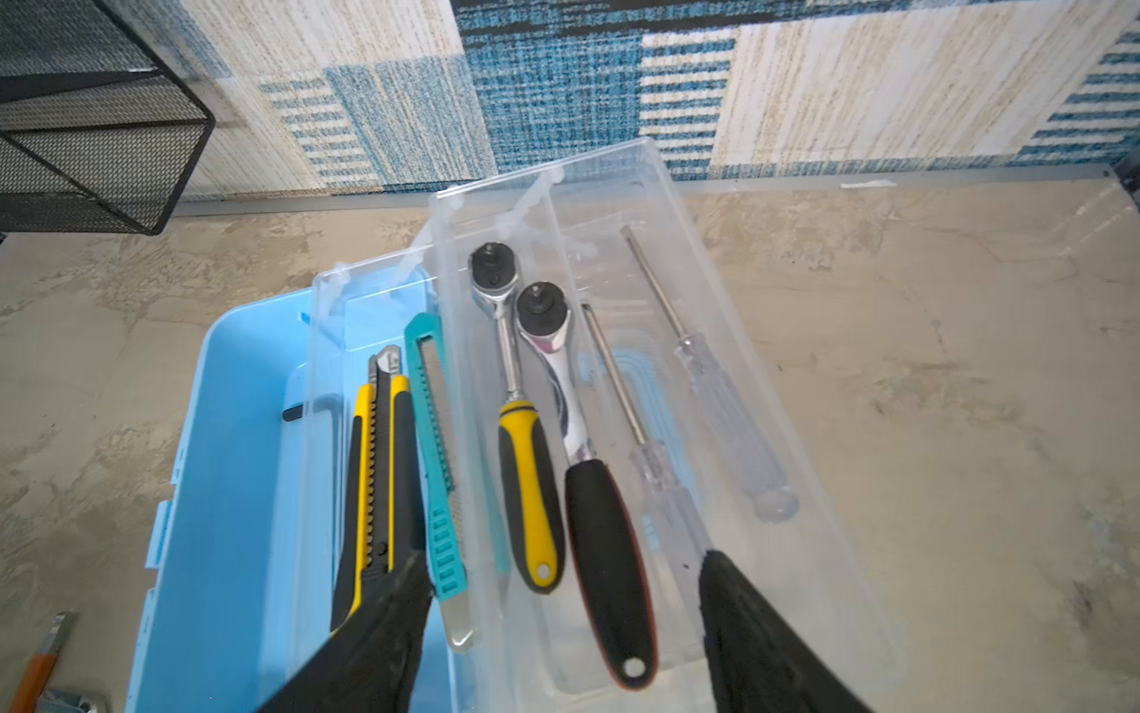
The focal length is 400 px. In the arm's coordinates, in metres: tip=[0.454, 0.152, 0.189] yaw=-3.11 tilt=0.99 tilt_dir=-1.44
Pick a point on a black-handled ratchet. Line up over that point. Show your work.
Black-handled ratchet: pixel (607, 556)
Spot straight below the gripper: (579, 585)
Error right in the image ≈ 0.010 m
Error up in the image ≈ 0.008 m
Image right, in the arm's axes = (cos(yaw), sin(yaw)) = (cos(-3.11), sin(-3.11)) = (-1.000, -0.032)
Image up, in the arm's axes = (-sin(yaw), cos(yaw)) = (0.032, -1.000)
Move = error right × image right + error up × image up = 0.010 × (-1.000, -0.032) + 0.008 × (0.032, -1.000) = (-0.010, -0.008) m
New position = tip + move = (0.454, 0.152) + (-0.010, -0.008) = (0.444, 0.144) m
Distance to move = √((-0.010)² + (-0.008)²) = 0.013 m
Already lined up (within 0.02 m)? 0.013 < 0.02, so yes
